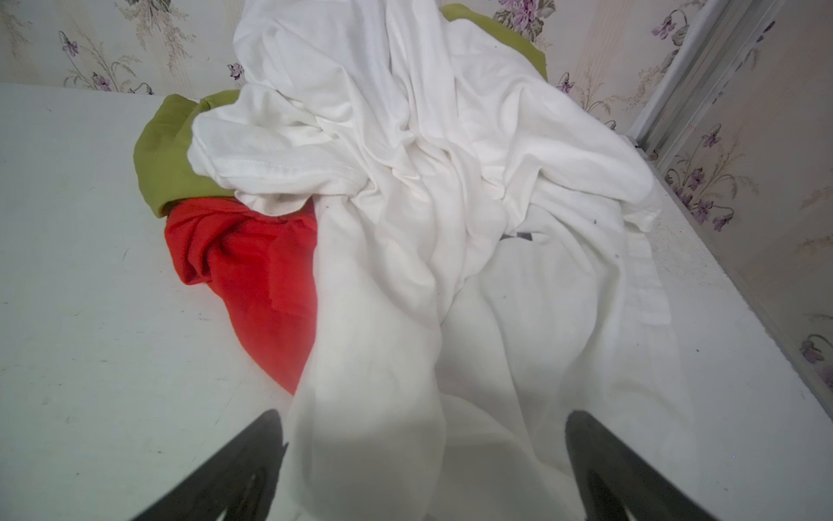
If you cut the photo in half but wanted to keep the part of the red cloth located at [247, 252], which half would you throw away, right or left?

right

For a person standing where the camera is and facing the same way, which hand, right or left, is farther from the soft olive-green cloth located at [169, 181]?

right

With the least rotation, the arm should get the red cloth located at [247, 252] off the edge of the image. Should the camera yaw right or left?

right

